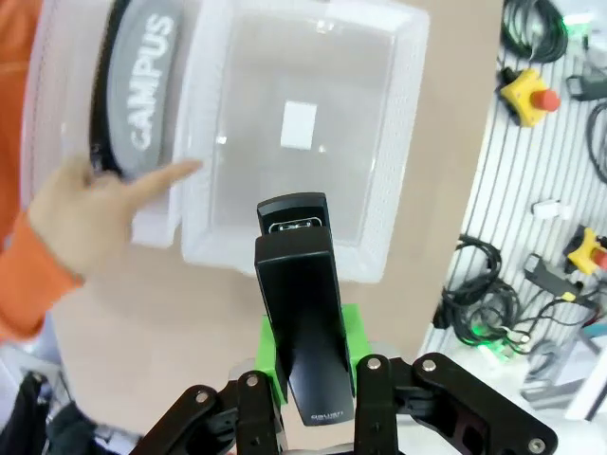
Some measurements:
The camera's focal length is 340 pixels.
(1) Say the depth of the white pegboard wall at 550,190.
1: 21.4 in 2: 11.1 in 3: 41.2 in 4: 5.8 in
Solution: 1
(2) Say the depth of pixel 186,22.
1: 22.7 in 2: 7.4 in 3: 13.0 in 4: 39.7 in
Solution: 3
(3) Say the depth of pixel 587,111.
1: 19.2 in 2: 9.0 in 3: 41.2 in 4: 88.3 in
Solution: 1
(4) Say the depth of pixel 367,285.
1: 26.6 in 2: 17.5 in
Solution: 2
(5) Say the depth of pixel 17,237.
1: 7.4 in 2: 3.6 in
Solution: 1
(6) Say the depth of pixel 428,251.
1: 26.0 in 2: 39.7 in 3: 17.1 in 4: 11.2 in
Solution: 3
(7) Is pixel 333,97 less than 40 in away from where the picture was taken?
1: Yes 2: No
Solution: 1
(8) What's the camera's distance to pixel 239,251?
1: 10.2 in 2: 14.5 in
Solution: 2
